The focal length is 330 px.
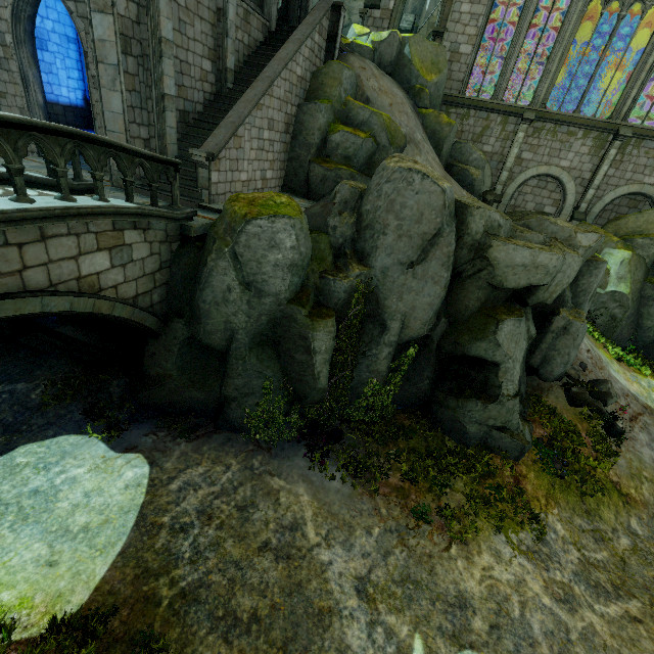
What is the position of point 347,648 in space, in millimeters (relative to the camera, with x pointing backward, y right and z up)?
(-6402, 410, -6292)

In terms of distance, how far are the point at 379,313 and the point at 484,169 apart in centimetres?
1483

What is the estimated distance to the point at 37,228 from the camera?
5.25 m

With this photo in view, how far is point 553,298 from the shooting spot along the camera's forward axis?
1146cm

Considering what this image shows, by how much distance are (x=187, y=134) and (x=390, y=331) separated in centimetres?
945

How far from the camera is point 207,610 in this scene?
6.34 m

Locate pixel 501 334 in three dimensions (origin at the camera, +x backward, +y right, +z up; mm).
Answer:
(-10047, 5353, -235)

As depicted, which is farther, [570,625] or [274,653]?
[570,625]

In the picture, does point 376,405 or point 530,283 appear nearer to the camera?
point 530,283

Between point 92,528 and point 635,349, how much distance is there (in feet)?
81.1

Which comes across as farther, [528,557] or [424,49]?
[424,49]

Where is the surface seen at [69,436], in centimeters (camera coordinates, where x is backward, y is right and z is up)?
(-937, -736, -315)

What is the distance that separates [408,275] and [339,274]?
2044 millimetres

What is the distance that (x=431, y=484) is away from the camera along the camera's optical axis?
988 centimetres

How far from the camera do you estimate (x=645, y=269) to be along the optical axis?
17438 millimetres

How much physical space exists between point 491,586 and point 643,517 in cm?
707

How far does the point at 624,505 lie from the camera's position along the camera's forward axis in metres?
10.8

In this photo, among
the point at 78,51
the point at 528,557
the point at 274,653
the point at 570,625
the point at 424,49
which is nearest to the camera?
the point at 274,653

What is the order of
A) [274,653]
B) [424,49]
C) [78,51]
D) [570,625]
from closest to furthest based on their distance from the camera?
[274,653] < [570,625] < [78,51] < [424,49]

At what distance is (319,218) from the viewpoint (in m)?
10.0

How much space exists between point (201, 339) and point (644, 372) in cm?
2079

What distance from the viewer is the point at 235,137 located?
1014 centimetres

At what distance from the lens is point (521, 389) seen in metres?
12.4
